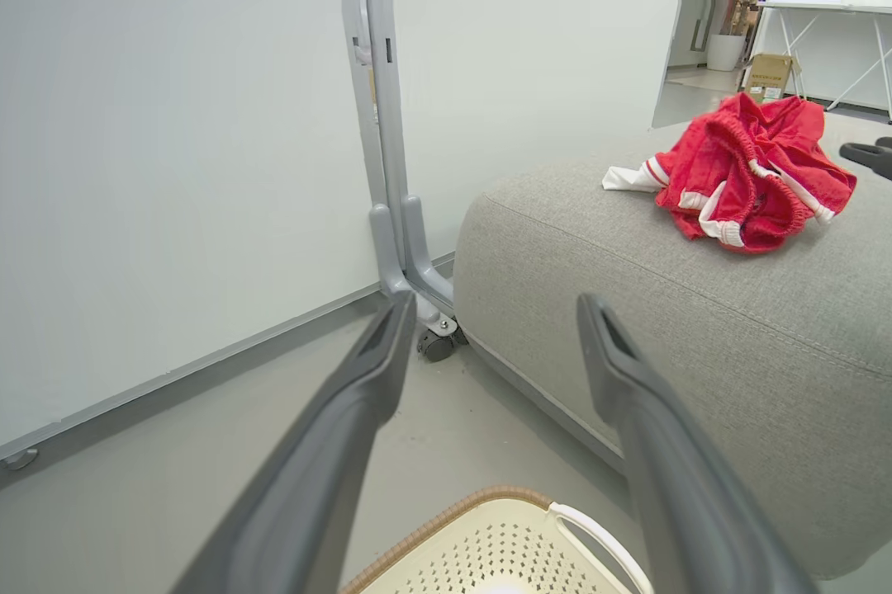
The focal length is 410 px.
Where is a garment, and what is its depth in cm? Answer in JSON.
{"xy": [746, 178], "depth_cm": 36.3}
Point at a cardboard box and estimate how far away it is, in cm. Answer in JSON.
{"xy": [771, 67], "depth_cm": 296.8}
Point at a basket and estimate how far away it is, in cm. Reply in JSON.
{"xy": [496, 545], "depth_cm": 41.2}
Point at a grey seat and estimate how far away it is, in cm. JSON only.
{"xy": [804, 339], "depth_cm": 31.6}
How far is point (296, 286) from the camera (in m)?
0.689
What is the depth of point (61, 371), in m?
0.498
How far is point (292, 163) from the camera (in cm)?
60.3
